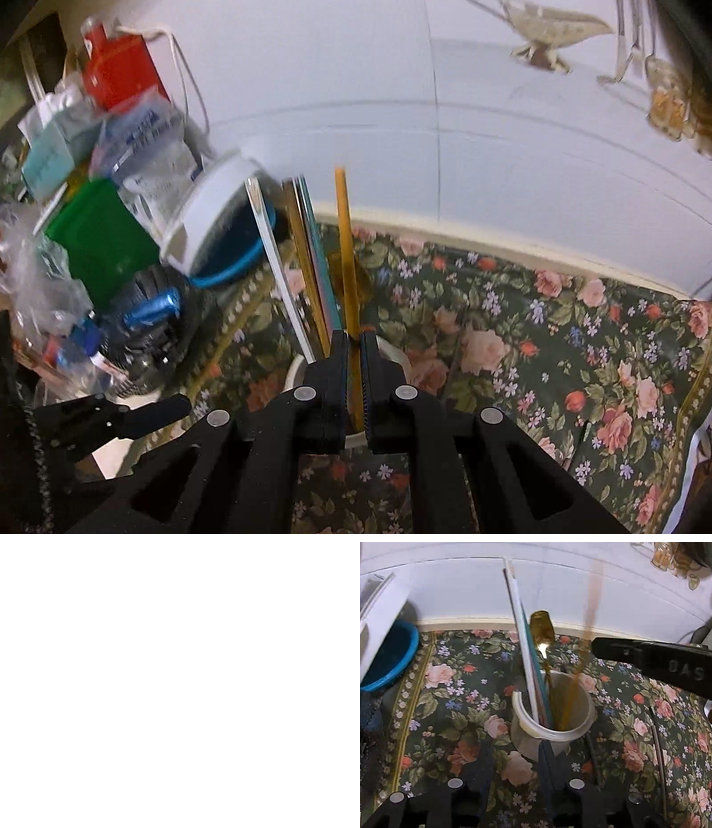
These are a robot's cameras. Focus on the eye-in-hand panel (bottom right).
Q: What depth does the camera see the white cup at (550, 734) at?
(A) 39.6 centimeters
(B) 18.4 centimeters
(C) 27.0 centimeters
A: B
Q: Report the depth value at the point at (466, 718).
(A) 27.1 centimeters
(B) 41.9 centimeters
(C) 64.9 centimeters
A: A
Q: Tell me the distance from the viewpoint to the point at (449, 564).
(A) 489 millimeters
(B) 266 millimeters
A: B
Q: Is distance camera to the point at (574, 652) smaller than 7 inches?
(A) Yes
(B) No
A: B
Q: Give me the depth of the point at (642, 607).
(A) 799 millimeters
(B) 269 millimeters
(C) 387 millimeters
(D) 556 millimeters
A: C
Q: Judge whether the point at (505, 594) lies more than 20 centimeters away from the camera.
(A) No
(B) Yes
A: B
